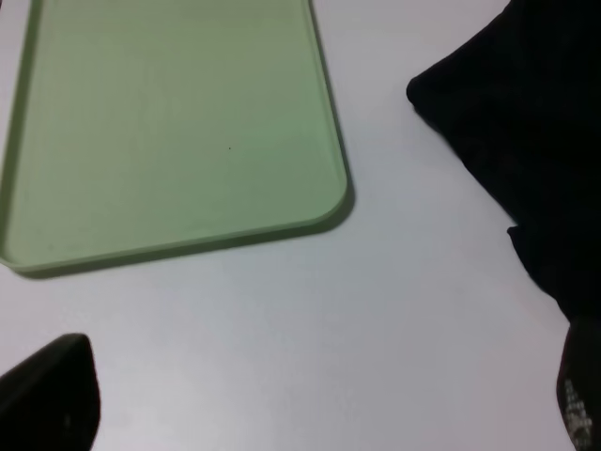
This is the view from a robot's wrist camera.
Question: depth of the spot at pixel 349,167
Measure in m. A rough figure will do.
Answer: 0.42 metres or so.

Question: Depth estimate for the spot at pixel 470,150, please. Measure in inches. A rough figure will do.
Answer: Close to 16 inches.

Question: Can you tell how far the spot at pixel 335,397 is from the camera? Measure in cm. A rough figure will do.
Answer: 34 centimetres from the camera.

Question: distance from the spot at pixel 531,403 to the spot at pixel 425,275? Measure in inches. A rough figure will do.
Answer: Estimated: 4 inches.

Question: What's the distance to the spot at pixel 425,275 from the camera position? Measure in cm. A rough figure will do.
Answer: The depth is 37 centimetres.

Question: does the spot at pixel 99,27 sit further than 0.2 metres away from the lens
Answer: Yes

